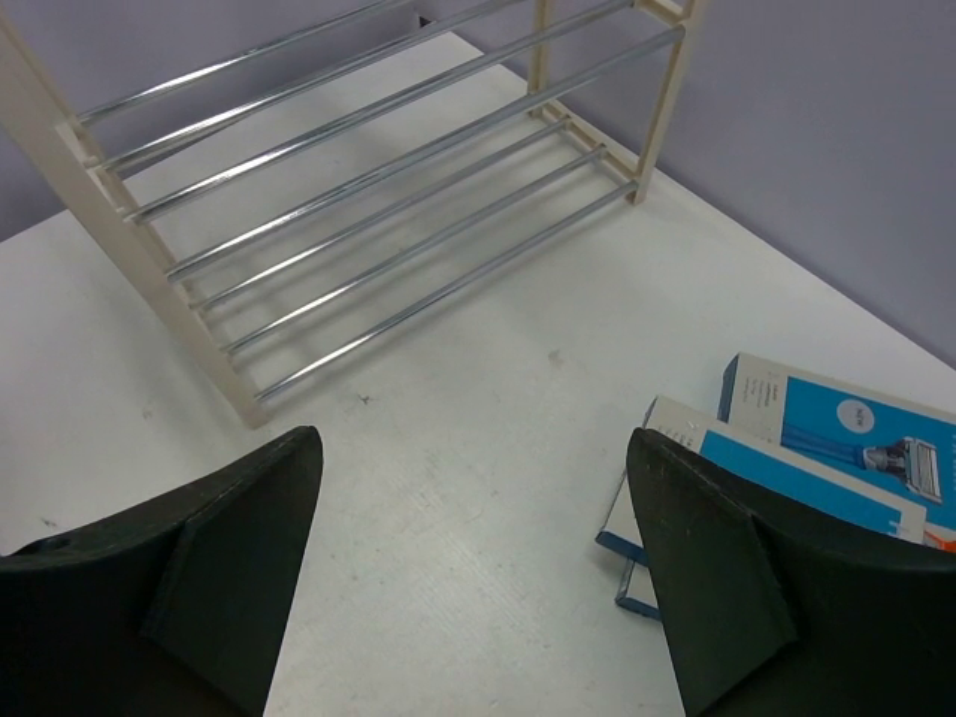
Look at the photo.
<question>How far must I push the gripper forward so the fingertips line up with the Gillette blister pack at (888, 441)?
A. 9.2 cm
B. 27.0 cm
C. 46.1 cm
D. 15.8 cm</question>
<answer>D.</answer>
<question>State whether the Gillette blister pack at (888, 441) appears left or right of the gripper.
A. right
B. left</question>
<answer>A.</answer>
